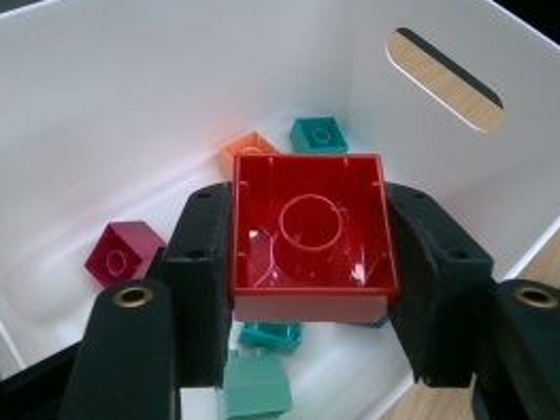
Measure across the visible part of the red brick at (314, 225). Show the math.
Real size ≈ 3.7 cm
Edge pixels: (314, 154), (314, 320)
Size in the image = 320 − 154 = 166 px
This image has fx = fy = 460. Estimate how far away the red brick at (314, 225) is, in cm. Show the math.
Depth = focal length × real size ÷ size in the image = 460 × 3.7 ÷ 166 = 10.3 cm
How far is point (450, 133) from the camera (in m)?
0.28
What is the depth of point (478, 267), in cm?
7.3
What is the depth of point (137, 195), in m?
0.29
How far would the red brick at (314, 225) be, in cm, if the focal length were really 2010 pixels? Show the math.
Depth = focal length × real size ÷ size in the image = 2010 × 3.7 ÷ 166 = 44.8 cm
